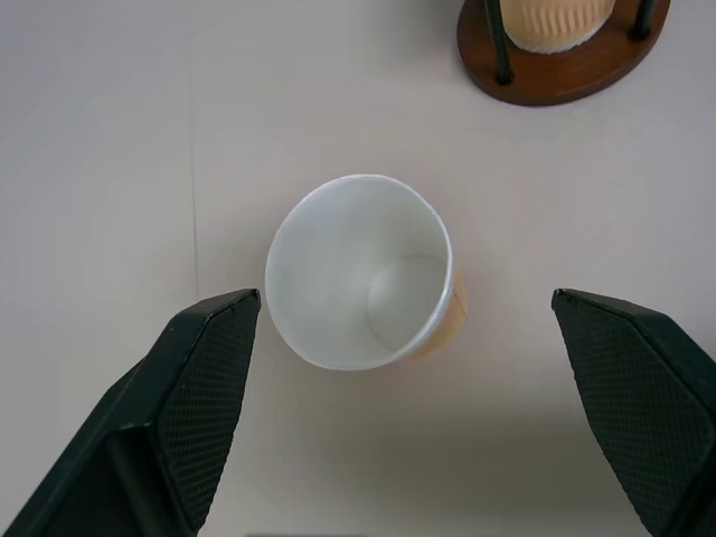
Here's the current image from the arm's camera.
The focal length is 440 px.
Depth estimate for point (x=639, y=228), please.
20.4 cm.
Depth estimate for point (x=565, y=120), please.
22.5 cm.
Depth estimate for point (x=172, y=519), please.
6.4 cm.
Depth estimate for point (x=403, y=252), please.
22.8 cm.
Depth estimate for point (x=191, y=363), please.
6.6 cm.
Depth estimate for point (x=497, y=116), please.
23.9 cm.
Report the depth value at point (x=217, y=182).
30.4 cm.
How much is the distance from point (x=639, y=228) to point (x=172, y=519)?
21.9 cm.
